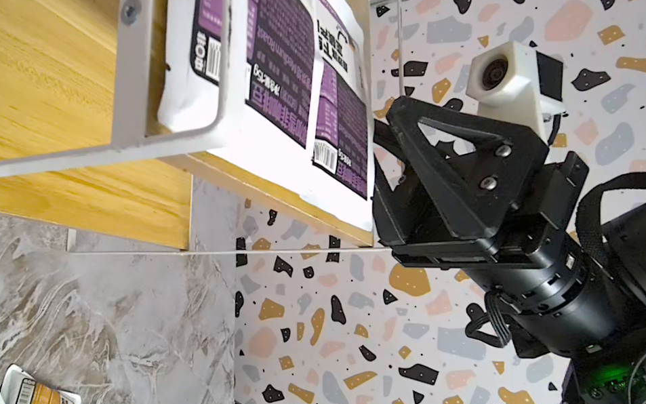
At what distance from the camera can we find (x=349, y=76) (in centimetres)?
25.7

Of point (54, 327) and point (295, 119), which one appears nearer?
point (295, 119)

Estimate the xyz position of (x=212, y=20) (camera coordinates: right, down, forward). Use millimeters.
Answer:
(-34, -51, 135)

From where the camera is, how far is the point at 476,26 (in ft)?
2.854

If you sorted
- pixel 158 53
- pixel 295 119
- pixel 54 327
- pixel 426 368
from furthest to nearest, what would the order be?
1. pixel 426 368
2. pixel 54 327
3. pixel 295 119
4. pixel 158 53

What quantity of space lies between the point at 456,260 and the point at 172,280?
481 millimetres

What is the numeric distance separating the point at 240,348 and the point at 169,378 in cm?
27.1

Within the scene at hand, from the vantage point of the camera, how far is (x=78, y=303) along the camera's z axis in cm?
47.5

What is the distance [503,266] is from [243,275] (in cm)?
69.8

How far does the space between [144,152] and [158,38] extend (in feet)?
0.100

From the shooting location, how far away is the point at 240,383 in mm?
885

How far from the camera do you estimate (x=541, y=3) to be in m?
0.848

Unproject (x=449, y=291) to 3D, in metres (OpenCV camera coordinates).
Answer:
(0.191, 0.139, 0.835)

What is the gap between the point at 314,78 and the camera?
208 millimetres

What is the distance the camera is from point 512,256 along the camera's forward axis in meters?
0.276

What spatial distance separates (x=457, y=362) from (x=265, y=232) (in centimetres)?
38.7

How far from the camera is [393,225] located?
296 mm

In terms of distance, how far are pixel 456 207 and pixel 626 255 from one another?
0.112 meters

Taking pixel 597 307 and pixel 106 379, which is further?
pixel 106 379

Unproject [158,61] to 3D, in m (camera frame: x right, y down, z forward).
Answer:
(-0.046, -0.037, 0.122)

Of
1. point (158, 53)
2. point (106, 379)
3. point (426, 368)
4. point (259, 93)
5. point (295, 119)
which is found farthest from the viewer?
point (426, 368)

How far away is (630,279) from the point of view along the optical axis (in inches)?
12.39
